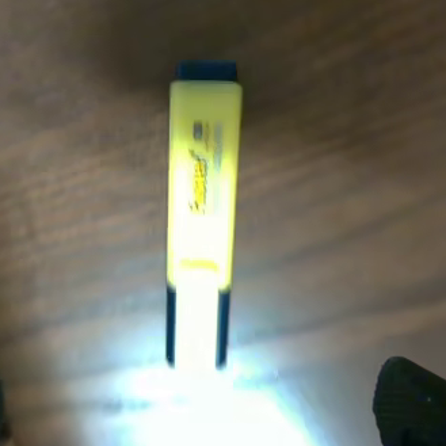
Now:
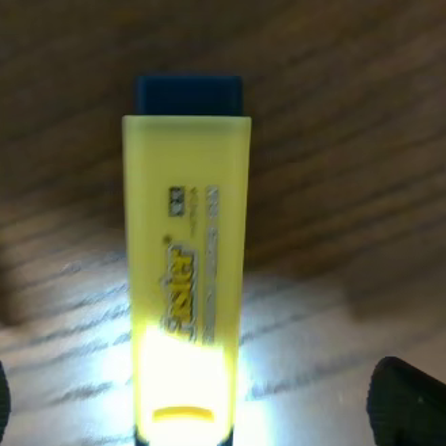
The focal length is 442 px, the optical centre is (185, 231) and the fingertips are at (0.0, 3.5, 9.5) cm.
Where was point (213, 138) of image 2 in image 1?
[220, 94]
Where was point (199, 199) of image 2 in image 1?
[211, 130]
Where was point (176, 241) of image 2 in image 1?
[197, 153]
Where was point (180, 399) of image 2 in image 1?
[198, 254]
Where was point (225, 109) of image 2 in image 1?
[228, 77]
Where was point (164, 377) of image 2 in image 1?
[188, 240]
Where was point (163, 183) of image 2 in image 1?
[190, 119]
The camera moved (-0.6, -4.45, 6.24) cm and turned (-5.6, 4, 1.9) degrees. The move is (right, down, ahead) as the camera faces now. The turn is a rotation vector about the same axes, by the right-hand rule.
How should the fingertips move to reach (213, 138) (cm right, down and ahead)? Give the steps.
In image 1: (220, 94)
Lens distortion: small
Corrected for the turn = (220, 94) rotated by (5.6, -4, -1.9) degrees = (184, 45)
Parallax in y = 45 − 138 = -93 px
Pixels from centre = 45 − 231 = -186 px
Depth = (focal length × move down − pixels from centre × move ahead) ÷ parallax = (442 × (-4.45) − (-186) × 6.24) ÷ (-93) = (-1966.9 − (-1160.64)) ÷ (-93) = -806.26 ÷ (-93) = 8.7 cm
Right of the camera = (x − centre x) × depth ÷ focal length = (213 − 185) × 8.7 ÷ 442 = 0.6 cm
Down from the camera = (y − centre y) × depth ÷ focal length = (138 − 231) × 8.7 ÷ 442 = -1.8 cm
Offset = (right, down, depth) − fingertips = (0.6, -1.8, 8.7) − (0.0, 3.5, 9.5) = (0.6, -5.3, -0.8) cm
Would closing now pinch that exact spot? no
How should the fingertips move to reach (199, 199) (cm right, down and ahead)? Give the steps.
In image 1: (211, 130)
Lens distortion: small
Corrected for the turn = (211, 130) rotated by (5.6, -4, -1.9) degrees = (176, 83)
Parallax in y = 83 − 199 = -116 px
Pixels from centre = 83 − 231 = -148 px
Depth = (focal length × move down − pixels from centre × move ahead) ÷ parallax = (442 × (-4.45) − (-148) × 6.24) ÷ (-116) = (-1966.9 − (-923.52)) ÷ (-116) = -1043.38 ÷ (-116) = 9.0 cm
Right of the camera = (x − centre x) × depth ÷ focal length = (199 − 185) × 9.0 ÷ 442 = 0.3 cm
Down from the camera = (y − centre y) × depth ÷ focal length = (199 − 231) × 9.0 ÷ 442 = -0.7 cm
Offset = (right, down, depth) − fingertips = (0.3, -0.7, 9.0) − (0.0, 3.5, 9.5) = (0.3, -4.2, -0.5) cm
Would closing now pinch that exact spot? no
